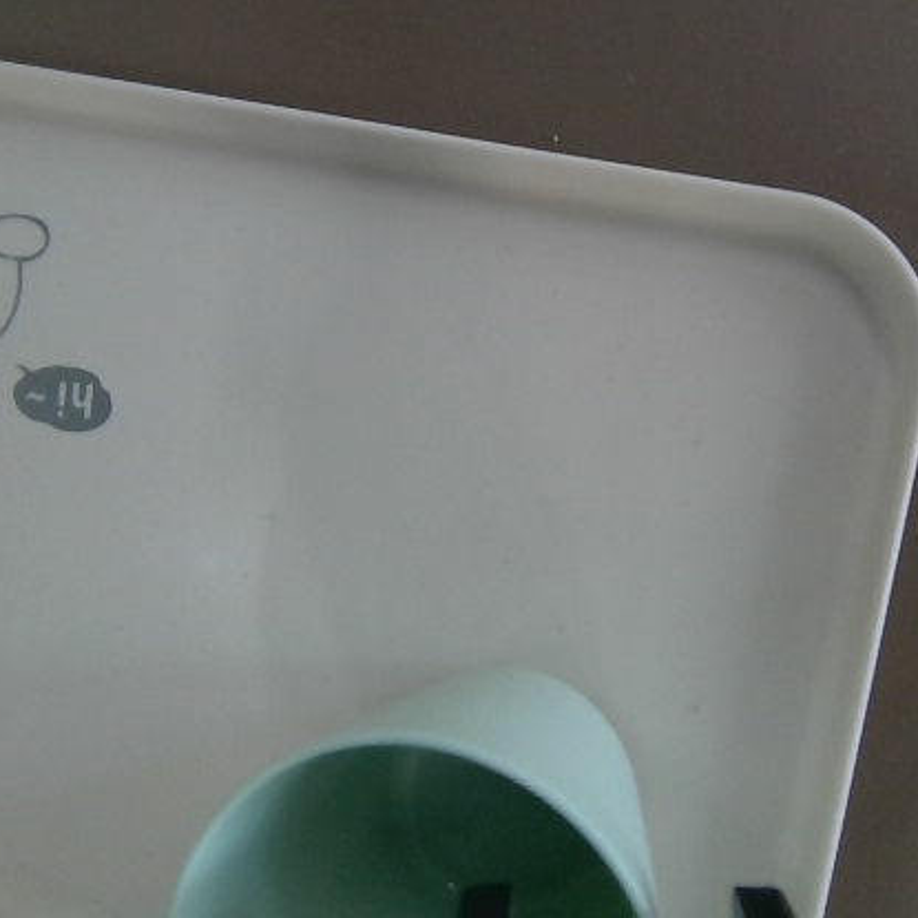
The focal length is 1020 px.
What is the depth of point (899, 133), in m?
0.228
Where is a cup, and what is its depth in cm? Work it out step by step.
Position in the image: (478, 797)
Endpoints: (240, 794), (635, 794)
Apparent span = 635 - 240 = 395 px
True span: about 8.1 cm
Distance = focal length * true span / apparent span = 1020 * 8.1 / 395 = 20.9 cm
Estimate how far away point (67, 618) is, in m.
0.256
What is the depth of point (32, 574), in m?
0.259
